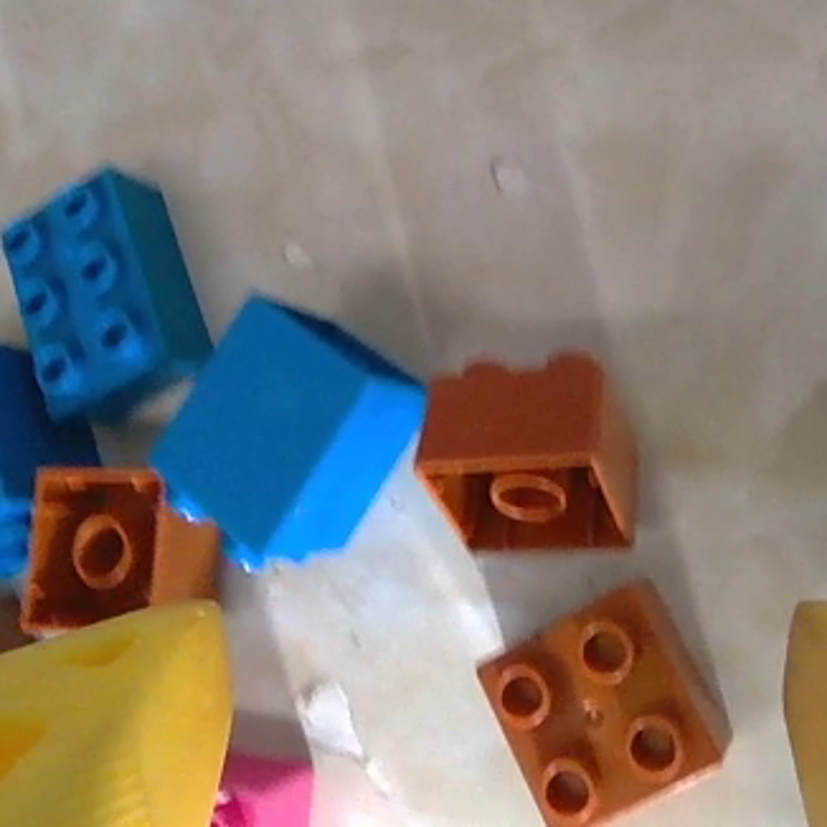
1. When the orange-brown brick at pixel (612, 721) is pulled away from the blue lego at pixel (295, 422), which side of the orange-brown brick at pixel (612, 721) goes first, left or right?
right
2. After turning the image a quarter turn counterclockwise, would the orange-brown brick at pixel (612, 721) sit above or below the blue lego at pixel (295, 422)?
above
